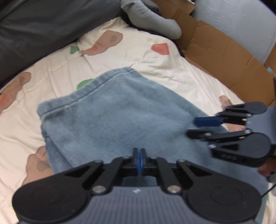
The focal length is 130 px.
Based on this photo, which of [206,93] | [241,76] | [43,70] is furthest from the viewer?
[241,76]

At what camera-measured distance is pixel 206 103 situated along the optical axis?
31.9 cm

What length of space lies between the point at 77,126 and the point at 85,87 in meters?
0.065

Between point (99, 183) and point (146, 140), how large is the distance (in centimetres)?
11.3

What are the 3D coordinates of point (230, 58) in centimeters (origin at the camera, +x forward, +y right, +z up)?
(41.8, 42.5, 28.0)

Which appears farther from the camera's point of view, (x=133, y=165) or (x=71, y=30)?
(x=71, y=30)

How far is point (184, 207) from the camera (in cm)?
4.3

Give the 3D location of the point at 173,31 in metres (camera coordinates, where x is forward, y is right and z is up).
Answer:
(0.402, 0.140, 0.349)

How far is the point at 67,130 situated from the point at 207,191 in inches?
6.08

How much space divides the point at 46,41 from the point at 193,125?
44.9 cm

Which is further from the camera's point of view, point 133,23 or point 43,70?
point 133,23

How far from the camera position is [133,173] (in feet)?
0.304

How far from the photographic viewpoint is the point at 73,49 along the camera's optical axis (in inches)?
12.73

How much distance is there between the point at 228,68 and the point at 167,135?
0.534m

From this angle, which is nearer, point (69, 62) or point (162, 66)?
point (69, 62)

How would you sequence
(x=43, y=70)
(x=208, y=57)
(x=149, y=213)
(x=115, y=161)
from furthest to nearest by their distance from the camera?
(x=208, y=57) > (x=43, y=70) > (x=115, y=161) > (x=149, y=213)

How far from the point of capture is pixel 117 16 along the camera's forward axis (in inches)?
14.54

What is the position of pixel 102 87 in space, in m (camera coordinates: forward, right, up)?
(0.188, -0.055, 0.049)

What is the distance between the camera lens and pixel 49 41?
260 millimetres

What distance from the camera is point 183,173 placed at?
0.077 metres

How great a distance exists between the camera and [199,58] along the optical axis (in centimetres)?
53.2

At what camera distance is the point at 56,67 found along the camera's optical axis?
0.883 ft

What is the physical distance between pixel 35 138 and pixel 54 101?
0.290 feet
